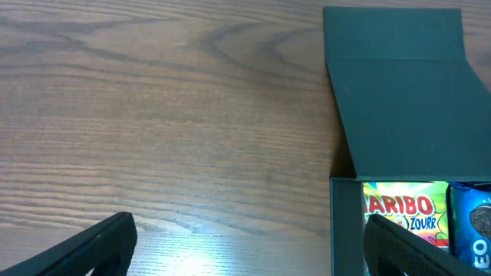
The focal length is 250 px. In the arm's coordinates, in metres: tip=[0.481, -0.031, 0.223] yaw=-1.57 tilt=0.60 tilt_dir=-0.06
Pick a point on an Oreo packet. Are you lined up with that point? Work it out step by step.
Oreo packet: pixel (469, 206)
Where the gripper would land if lowered vertically: (240, 190)
Gap right in the image ≈ 0.264 m
Gap up in the image ≈ -0.015 m
Image right, in the arm's axes = (cos(yaw), sin(yaw)) = (cos(-1.57), sin(-1.57)) = (0.001, -1.000)
Image up, in the arm's axes = (-sin(yaw), cos(yaw)) = (1.000, 0.001)
Move = gap right × image right + gap up × image up = 0.264 × (0.001, -1.000) + (-0.015) × (1.000, 0.001) = (-0.015, -0.264) m
Target = tip + move = (0.481, -0.031) + (-0.015, -0.264) = (0.466, -0.295) m
Length of the move = √((-0.015)² + (-0.264)²) = 0.264 m
Lined up (within 0.02 m)? 0.264 ≥ 0.02, so no
